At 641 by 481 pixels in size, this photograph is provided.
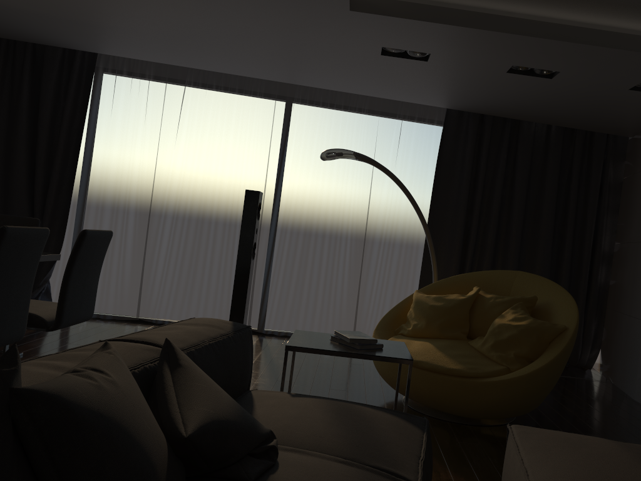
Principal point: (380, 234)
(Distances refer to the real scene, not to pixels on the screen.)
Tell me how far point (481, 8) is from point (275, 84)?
2.76 meters

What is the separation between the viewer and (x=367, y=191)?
19.2 feet

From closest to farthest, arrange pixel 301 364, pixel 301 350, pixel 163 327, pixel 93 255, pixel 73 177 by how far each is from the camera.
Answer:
pixel 163 327 → pixel 301 350 → pixel 93 255 → pixel 301 364 → pixel 73 177

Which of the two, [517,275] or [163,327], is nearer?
[163,327]

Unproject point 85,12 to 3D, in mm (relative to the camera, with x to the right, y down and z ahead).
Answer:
(-2166, -1628, 4038)

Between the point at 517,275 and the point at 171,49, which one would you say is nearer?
the point at 517,275

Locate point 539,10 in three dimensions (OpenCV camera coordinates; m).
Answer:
(1.02, -1.44, 3.53)

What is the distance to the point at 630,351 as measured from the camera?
16.5 ft

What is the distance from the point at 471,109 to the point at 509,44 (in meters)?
1.73

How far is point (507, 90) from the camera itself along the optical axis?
4.65 meters

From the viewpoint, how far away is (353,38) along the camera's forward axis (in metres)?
3.89

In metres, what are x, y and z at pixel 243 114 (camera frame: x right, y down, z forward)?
(-1.41, -1.23, 5.65)

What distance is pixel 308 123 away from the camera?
581 centimetres

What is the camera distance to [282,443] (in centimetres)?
171

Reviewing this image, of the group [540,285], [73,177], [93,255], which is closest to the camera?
[93,255]

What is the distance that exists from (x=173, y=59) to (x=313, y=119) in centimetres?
146

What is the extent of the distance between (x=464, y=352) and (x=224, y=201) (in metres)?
3.16

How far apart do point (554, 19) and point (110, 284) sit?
466 cm

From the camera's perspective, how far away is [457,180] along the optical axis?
5.65 metres

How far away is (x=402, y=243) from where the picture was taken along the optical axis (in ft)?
19.3

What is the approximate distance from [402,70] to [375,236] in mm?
1978

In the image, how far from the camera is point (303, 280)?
5743 mm

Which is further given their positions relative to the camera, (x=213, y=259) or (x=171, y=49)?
(x=213, y=259)
